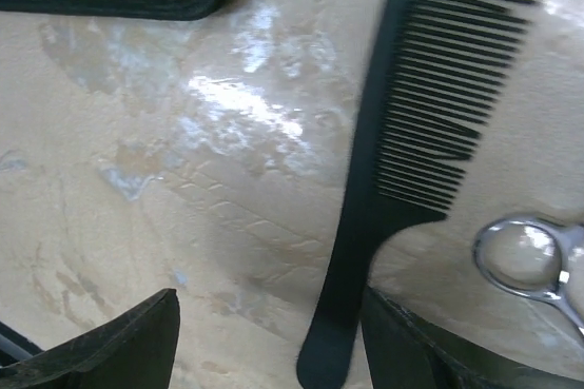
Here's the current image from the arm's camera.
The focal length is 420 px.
how much further does the gripper need to advance to be level with the black comb at (446, 49)
Use a full sentence. For the fingertips to be even with the black comb at (446, 49), the arm must advance 3 cm.
What is the current distance between the fingertips and the scissors at (567, 238)? Use a full sentence. The scissors at (567, 238) lies roughly 9 cm from the fingertips.
I'm aiming for the black comb at (446, 49): left or right from here? Use a full sentence. In the photo, the black comb at (446, 49) is found to the right of the gripper.
